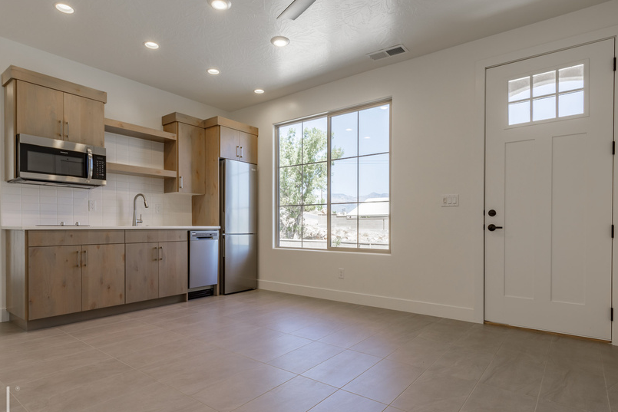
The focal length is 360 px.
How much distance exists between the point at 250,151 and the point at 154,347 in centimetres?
324

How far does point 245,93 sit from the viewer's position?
16.3 feet

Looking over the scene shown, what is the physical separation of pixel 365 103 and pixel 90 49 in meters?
3.00

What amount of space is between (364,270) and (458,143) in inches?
66.4

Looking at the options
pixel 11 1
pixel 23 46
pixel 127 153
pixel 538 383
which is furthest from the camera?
pixel 127 153

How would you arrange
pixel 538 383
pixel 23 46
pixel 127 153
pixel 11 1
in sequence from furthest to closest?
1. pixel 127 153
2. pixel 23 46
3. pixel 11 1
4. pixel 538 383

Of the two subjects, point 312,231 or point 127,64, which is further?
point 312,231

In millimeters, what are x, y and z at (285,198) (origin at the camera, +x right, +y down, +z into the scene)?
(-336, -103, 5129)

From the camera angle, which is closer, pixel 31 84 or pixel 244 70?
pixel 31 84

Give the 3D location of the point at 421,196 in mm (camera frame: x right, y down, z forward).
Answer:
(1171, -98, 3853)

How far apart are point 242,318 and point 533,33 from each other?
374 centimetres

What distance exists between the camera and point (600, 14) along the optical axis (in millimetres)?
3073

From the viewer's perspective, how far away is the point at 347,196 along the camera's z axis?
4503mm

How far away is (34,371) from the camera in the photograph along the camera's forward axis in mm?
2106

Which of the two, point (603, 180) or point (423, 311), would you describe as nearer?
point (603, 180)

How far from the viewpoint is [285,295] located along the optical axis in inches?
186

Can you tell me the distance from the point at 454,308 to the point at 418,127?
189 cm

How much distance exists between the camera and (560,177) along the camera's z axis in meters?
3.15

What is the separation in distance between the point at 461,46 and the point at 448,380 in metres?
3.12

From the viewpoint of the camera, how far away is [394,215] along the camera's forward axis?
158 inches

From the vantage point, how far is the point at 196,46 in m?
3.61

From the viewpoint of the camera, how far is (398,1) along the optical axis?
118 inches

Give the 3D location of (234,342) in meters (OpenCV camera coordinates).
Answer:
(-0.59, 1.08, 2.75)
